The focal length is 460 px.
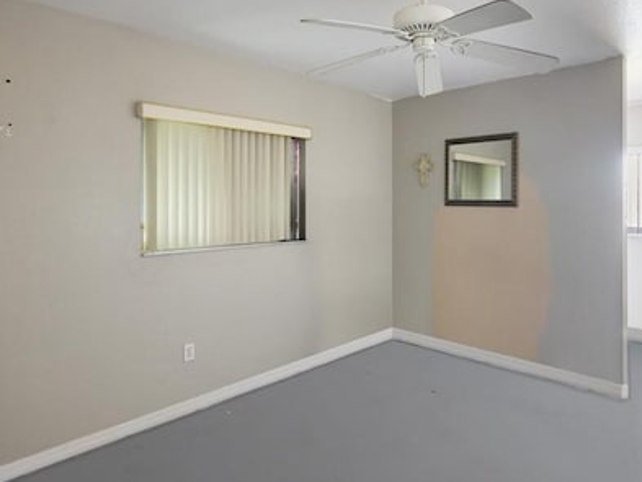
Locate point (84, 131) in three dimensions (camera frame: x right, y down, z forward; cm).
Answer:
(-128, -62, 269)

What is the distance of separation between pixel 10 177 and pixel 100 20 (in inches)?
38.9

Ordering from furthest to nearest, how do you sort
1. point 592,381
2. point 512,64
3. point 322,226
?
1. point 322,226
2. point 592,381
3. point 512,64

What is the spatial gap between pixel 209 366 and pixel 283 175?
4.89 feet

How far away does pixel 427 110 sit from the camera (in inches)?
164

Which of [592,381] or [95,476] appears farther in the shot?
[592,381]

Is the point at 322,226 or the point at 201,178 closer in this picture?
the point at 201,178

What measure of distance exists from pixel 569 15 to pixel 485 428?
241cm

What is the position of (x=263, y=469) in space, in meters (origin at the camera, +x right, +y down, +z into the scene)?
(-0.27, 1.15, 2.45)

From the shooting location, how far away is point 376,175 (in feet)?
14.3

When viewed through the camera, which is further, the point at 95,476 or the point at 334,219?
the point at 334,219

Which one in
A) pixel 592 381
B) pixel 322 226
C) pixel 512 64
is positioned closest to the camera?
pixel 512 64

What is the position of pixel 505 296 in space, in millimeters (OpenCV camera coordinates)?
(1557, 459, 3700)

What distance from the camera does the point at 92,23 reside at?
2661 mm

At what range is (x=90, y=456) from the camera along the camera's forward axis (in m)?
2.71

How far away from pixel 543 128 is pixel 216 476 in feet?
10.4

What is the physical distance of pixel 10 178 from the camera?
8.14 feet

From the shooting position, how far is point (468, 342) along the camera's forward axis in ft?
13.1

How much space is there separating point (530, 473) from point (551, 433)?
48 cm

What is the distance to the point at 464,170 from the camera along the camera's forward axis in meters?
3.97

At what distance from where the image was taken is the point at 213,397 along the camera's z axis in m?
3.29

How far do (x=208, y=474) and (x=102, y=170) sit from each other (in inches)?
68.1

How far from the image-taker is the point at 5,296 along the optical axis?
2.50 metres
